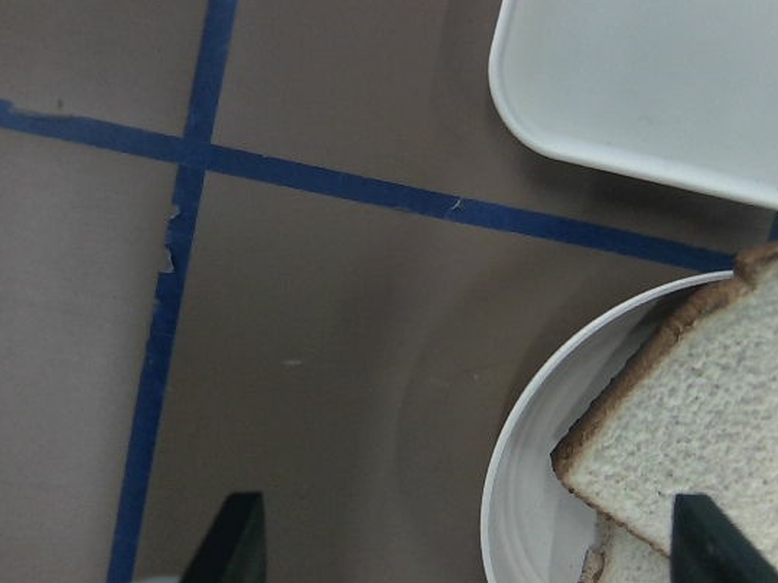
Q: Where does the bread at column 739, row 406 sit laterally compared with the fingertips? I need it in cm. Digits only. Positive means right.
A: +11.1
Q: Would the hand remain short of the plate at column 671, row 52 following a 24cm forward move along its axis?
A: no
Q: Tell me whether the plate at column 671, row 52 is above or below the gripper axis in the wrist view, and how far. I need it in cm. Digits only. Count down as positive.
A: -13.0
